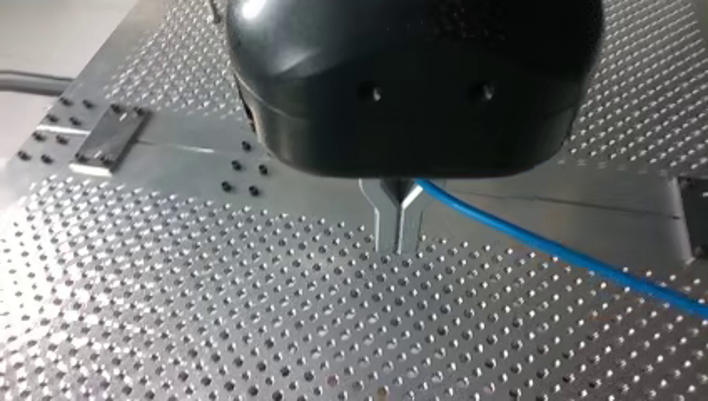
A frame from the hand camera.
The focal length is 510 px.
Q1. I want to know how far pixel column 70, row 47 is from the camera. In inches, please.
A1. 70.4 inches

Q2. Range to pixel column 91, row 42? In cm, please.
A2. 180.2 centimetres

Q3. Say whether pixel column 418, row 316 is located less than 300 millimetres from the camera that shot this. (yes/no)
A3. no

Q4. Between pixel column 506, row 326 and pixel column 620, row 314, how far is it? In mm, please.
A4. 97 millimetres

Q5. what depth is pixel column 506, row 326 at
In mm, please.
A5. 428 millimetres

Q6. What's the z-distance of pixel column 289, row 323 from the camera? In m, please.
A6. 0.437 metres

